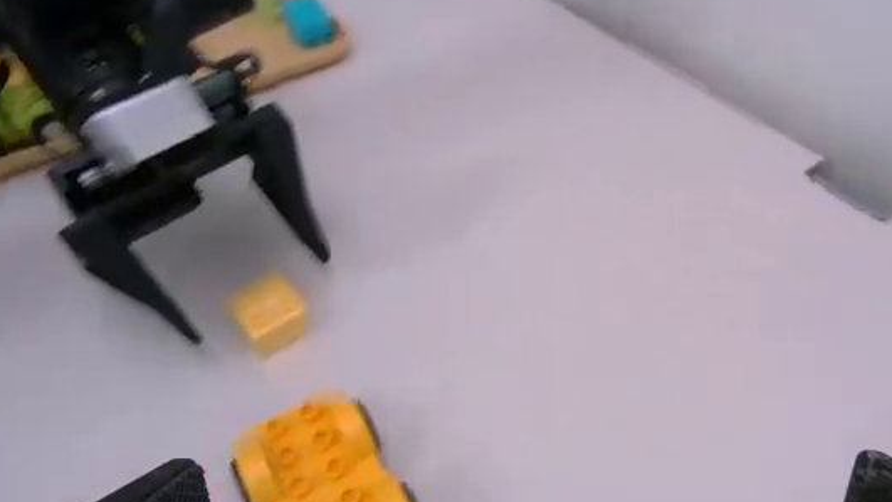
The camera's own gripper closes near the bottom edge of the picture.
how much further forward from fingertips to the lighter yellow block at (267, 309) 23.1 cm
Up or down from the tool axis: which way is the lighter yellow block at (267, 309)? Down
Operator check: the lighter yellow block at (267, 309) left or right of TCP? Left
